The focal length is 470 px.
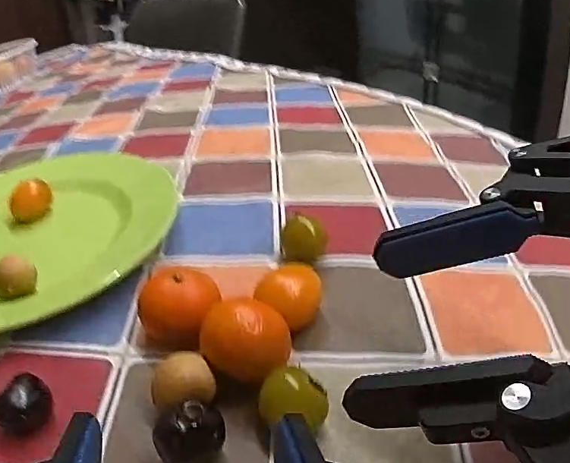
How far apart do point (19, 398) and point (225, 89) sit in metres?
0.492

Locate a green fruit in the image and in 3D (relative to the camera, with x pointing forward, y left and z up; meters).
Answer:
[294,395], at (0.165, -0.005, -0.060)

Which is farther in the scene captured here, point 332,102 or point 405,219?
point 332,102

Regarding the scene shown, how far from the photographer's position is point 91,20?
2.062 meters

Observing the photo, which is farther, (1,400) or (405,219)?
(405,219)

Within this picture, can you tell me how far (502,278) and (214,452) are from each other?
0.657 feet

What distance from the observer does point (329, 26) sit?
2520 mm

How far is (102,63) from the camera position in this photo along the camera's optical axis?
0.825m

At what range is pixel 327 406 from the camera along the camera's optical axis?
171 mm

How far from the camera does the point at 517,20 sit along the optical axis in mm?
1087

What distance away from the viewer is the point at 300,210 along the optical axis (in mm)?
323

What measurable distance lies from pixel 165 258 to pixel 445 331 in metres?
0.167

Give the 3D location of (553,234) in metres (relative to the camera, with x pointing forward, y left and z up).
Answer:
(0.142, -0.093, 0.003)

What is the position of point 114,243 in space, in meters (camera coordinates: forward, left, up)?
(0.282, 0.107, -0.006)

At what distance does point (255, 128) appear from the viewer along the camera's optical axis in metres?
0.458

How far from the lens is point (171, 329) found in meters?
0.203

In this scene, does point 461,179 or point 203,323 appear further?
point 461,179

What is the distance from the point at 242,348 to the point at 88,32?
240.1cm
